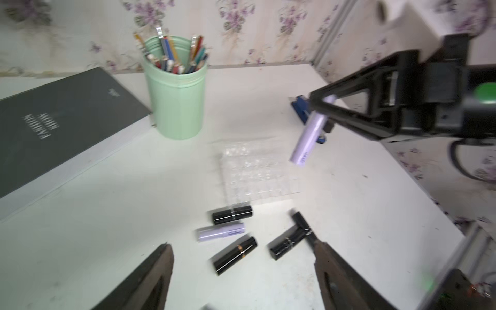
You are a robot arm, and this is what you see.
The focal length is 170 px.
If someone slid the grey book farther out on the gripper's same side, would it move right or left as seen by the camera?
left
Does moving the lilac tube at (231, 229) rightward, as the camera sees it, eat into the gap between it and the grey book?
no
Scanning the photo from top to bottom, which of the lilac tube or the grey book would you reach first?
the grey book
